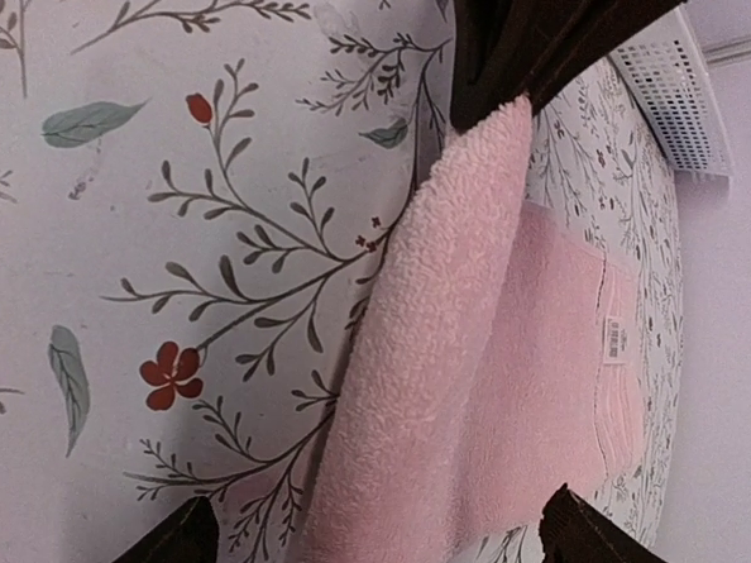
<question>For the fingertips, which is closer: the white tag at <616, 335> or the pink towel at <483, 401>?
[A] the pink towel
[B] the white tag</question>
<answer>A</answer>
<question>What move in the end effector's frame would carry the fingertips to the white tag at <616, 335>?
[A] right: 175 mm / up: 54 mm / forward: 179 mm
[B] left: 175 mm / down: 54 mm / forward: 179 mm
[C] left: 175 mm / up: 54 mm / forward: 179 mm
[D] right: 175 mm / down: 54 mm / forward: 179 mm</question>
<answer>D</answer>
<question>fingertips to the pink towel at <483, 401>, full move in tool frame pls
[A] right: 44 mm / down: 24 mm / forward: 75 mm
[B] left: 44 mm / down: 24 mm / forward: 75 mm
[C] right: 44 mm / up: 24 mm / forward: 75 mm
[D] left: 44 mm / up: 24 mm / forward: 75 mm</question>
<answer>A</answer>
